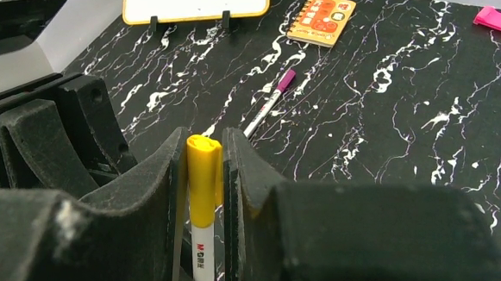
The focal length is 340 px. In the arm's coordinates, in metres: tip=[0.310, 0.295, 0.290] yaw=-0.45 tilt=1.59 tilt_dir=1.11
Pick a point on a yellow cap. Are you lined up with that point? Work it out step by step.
Yellow cap: pixel (204, 152)
Spot straight below the gripper: (296, 275)
Error right in the picture: about 0.004 m
Error up in the picture: about -0.018 m (as if seen from straight overhead; perspective puts the point's pixel above the landing spot)
Picture right, in the arm's axes = (cos(yaw), sin(yaw)) = (cos(-0.45), sin(-0.45)) = (0.900, -0.435)
Picture up, in the arm's axes = (-sin(yaw), cos(yaw)) = (0.435, 0.900)
Move = error right * picture right + error up * picture up = 0.004 * (0.900, -0.435) + (-0.018) * (0.435, 0.900) = (-0.004, -0.018) m
Goal = tip + move = (0.310, 0.295) + (-0.004, -0.018) = (0.306, 0.277) m
Length of the move = sqrt((-0.004)^2 + (-0.018)^2) = 0.018 m
Lined up (within 0.02 m)? 0.018 < 0.02, so yes
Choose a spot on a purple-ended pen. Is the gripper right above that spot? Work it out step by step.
Purple-ended pen: pixel (287, 78)
Spot straight below the gripper: (296, 275)
Error right in the picture: about 0.030 m (as if seen from straight overhead; perspective puts the point's pixel left of the landing spot)
Error up in the picture: about 0.255 m
Picture right, in the arm's axes = (cos(yaw), sin(yaw)) = (cos(-0.45), sin(-0.45)) = (0.900, -0.435)
Picture up, in the arm's axes = (-sin(yaw), cos(yaw)) = (0.435, 0.900)
Move = error right * picture right + error up * picture up = 0.030 * (0.900, -0.435) + 0.255 * (0.435, 0.900) = (0.138, 0.216) m
Goal = tip + move = (0.310, 0.295) + (0.138, 0.216) = (0.448, 0.511) m
Length of the move = sqrt(0.138^2 + 0.216^2) = 0.256 m
Lined up (within 0.02 m)? 0.256 >= 0.02, so no
